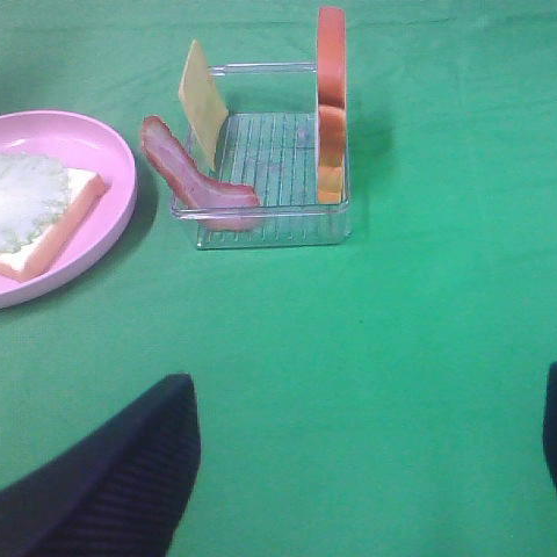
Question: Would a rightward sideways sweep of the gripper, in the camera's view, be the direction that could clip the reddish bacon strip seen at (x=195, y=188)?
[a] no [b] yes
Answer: a

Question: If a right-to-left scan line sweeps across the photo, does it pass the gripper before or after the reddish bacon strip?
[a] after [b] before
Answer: b

